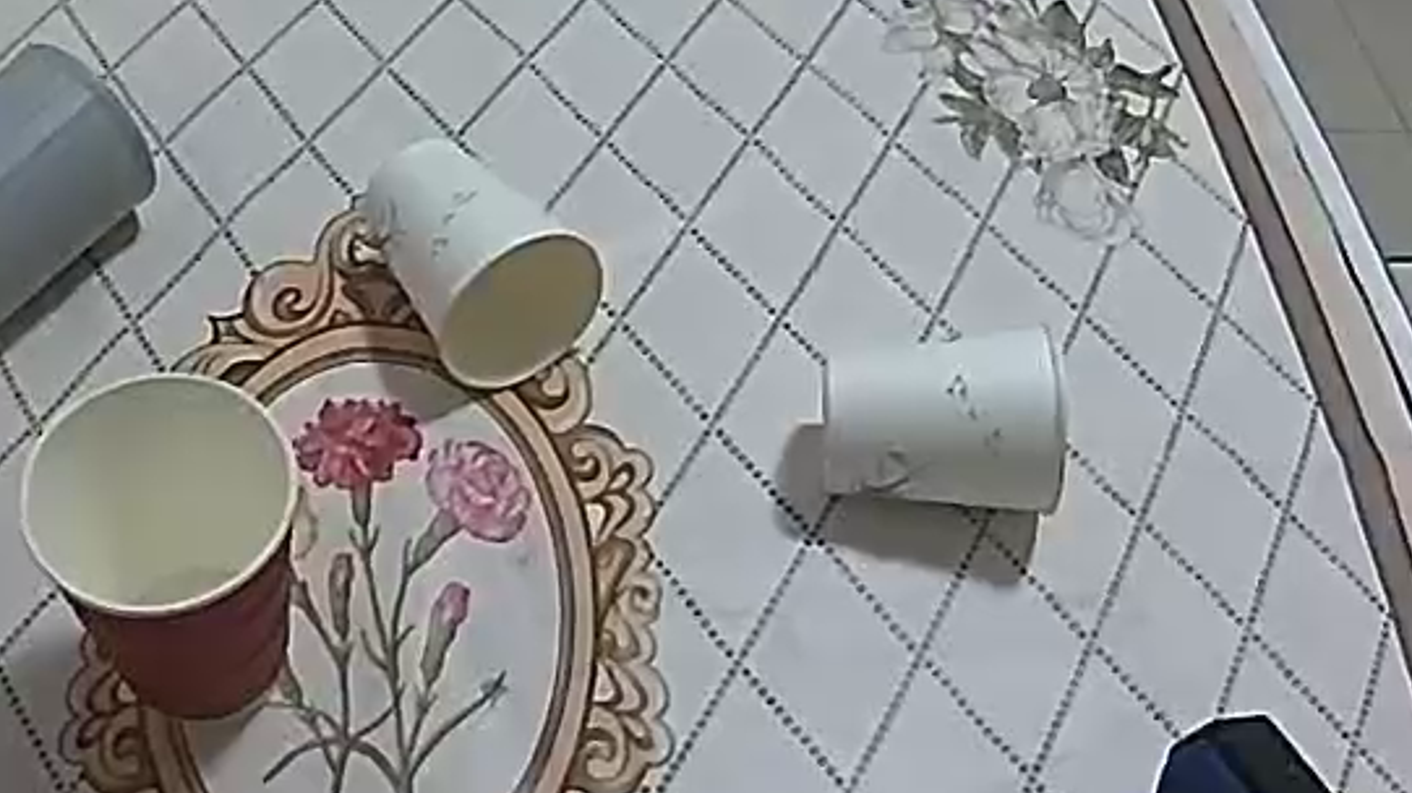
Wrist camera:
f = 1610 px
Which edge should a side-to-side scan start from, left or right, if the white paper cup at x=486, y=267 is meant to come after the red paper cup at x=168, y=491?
left

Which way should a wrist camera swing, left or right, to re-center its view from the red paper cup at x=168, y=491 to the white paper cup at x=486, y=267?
right

